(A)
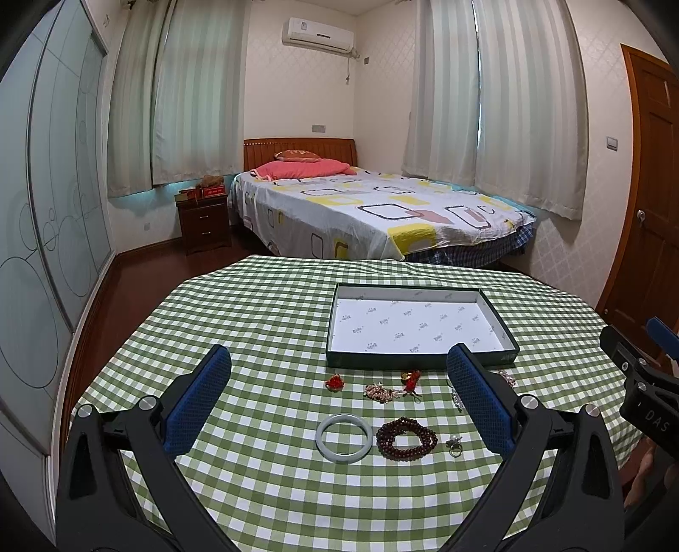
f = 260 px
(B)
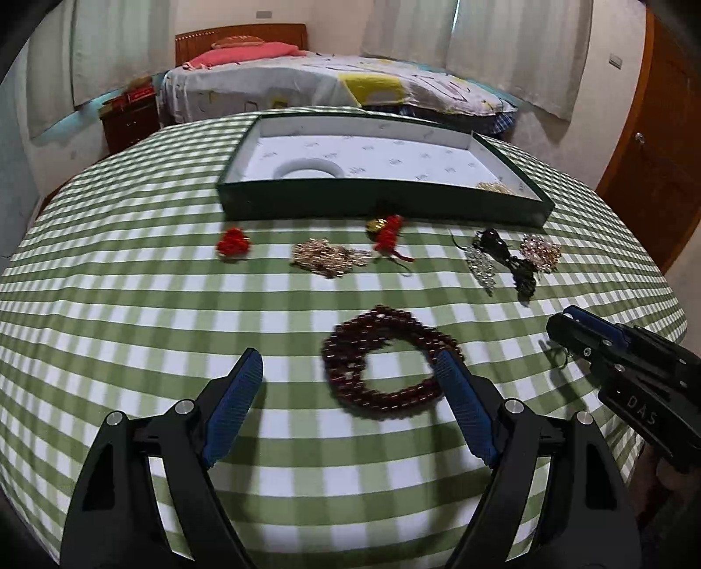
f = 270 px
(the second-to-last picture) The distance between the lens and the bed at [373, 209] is 1.04 metres.
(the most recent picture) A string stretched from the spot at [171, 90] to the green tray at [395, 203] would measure 2.10 metres.
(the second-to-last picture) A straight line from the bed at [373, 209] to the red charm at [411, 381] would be 0.81 metres long.
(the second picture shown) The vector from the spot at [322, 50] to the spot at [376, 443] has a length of 3.00 metres.
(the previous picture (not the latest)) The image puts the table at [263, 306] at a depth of 0.54 metres.
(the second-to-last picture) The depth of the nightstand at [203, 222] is 2.02 metres.
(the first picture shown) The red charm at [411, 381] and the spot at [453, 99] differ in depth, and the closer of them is the red charm at [411, 381].
